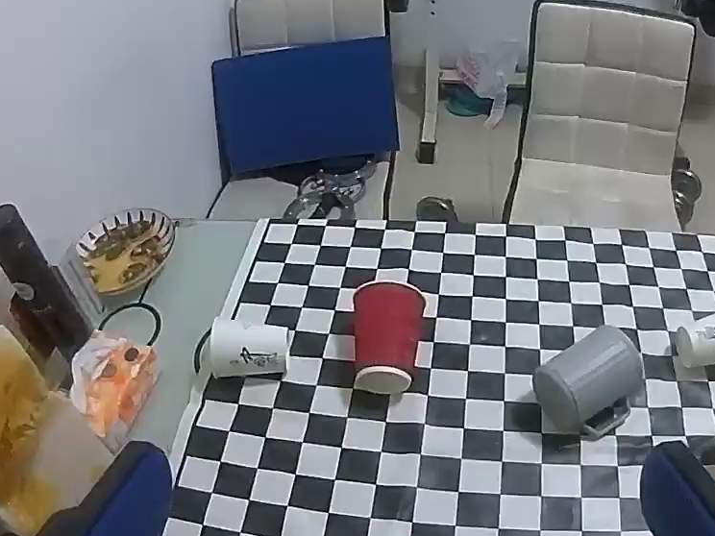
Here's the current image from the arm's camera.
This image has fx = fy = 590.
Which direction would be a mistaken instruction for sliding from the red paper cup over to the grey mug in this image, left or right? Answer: left
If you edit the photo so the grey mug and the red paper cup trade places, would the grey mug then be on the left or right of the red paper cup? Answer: left
